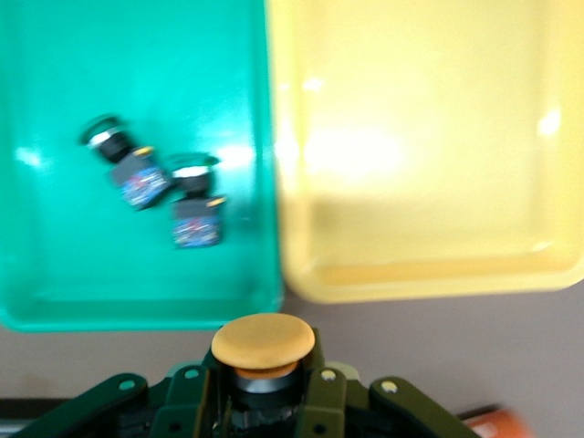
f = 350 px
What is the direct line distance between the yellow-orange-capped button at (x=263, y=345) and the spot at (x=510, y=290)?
262 mm
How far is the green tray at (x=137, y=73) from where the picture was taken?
304 mm
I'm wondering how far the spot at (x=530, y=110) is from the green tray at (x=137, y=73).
344 mm
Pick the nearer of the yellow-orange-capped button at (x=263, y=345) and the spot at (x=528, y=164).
the yellow-orange-capped button at (x=263, y=345)
